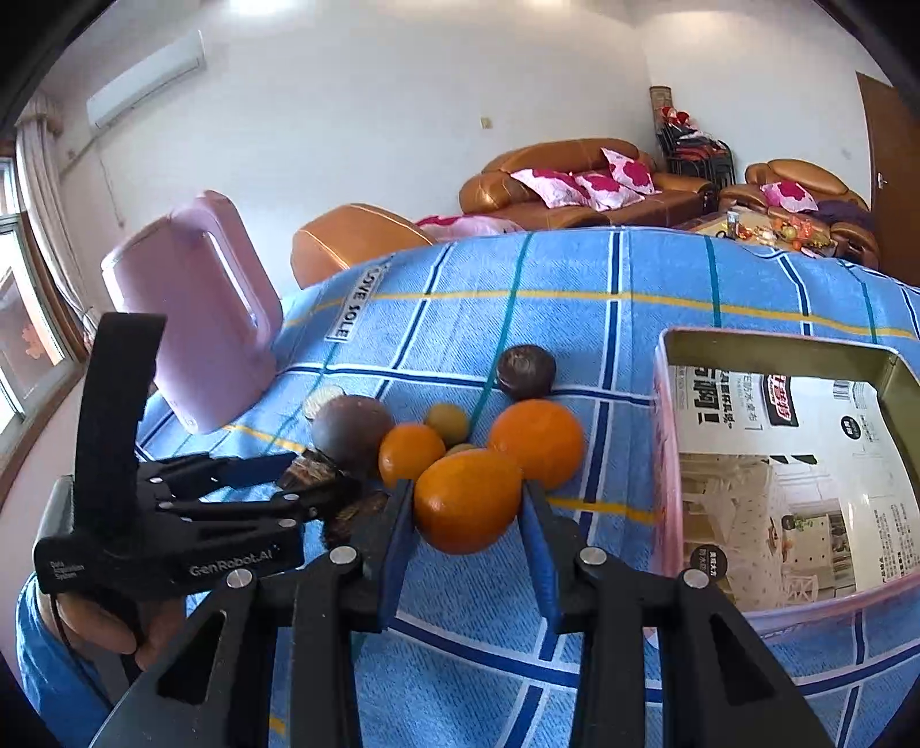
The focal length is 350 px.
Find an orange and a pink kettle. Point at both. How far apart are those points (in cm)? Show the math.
Orange: pixel (467, 497), depth ≈ 10.4 cm
Pink kettle: pixel (215, 362), depth ≈ 27.5 cm
Offset in the image plane ≈ 24.5 cm
Depth offset = 27.5 − 10.4 = 17.1 cm
Straight-line distance = √(offset in the image plane² + depth offset²) = √(24.5² + 17.1²) = 29.9 cm
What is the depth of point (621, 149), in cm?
231.3
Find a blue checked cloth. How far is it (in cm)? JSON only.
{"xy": [467, 666], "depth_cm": 10.7}
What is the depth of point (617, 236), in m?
0.25
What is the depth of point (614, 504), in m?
0.15
